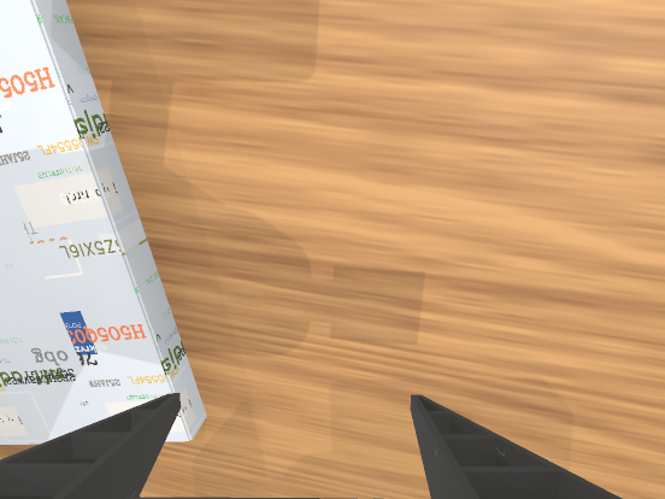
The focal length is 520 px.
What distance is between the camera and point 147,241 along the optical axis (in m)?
0.220

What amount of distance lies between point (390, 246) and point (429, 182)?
0.028 metres

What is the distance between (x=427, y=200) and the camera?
7.47 inches

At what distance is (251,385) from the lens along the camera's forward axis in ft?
0.780

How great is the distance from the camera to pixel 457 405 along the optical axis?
220 mm

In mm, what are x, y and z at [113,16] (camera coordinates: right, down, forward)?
(-78, -83, 188)

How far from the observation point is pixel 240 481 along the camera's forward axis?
0.262 meters

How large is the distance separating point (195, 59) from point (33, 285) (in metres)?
0.117

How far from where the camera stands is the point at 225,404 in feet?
0.803

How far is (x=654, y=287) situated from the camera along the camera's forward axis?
0.185m

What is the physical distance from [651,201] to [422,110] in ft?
0.269

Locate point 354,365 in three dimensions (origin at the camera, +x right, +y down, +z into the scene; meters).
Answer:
(0.009, 0.049, 0.223)

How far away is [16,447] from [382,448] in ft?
0.666

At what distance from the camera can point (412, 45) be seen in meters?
0.172

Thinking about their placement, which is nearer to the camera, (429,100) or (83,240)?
(429,100)

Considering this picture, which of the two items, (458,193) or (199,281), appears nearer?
(458,193)
